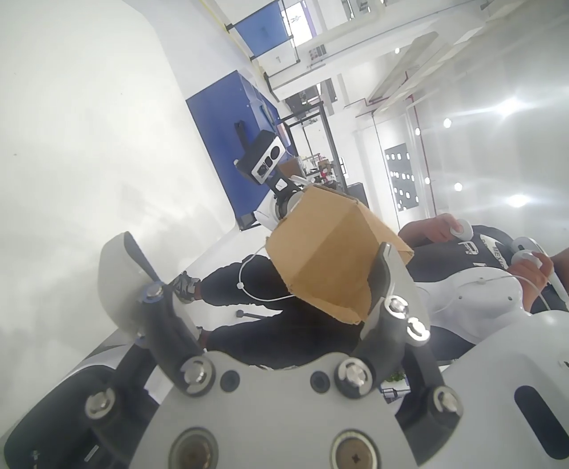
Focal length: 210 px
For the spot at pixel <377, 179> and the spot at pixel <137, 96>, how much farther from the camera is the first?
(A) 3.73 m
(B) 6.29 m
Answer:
B
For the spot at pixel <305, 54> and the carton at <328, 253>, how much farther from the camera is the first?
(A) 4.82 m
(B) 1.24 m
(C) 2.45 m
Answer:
A
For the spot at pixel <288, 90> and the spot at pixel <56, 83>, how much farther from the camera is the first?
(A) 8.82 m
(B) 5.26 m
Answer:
B
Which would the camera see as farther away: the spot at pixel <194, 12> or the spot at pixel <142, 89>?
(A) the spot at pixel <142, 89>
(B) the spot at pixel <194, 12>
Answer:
B
